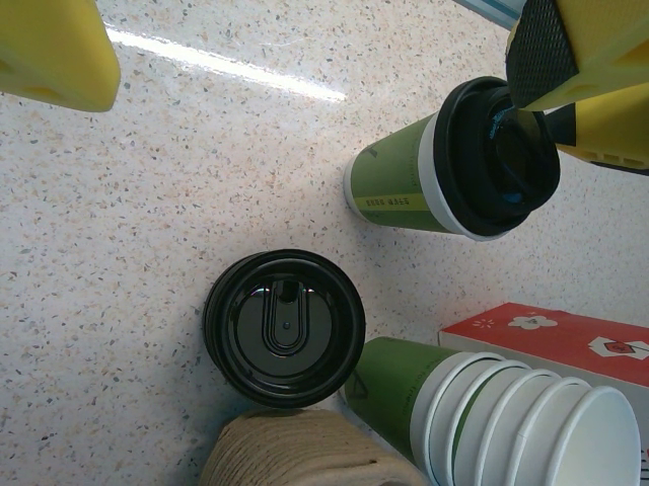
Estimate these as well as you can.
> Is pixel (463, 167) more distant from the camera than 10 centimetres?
Yes
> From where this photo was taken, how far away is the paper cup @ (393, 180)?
25.0 centimetres
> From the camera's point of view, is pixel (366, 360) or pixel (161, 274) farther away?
Pixel (366, 360)
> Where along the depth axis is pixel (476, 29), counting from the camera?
39.3 centimetres
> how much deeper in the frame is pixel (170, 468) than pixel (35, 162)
3.7 centimetres
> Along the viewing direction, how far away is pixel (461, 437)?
19.6 centimetres
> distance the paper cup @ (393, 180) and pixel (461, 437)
14.8 centimetres
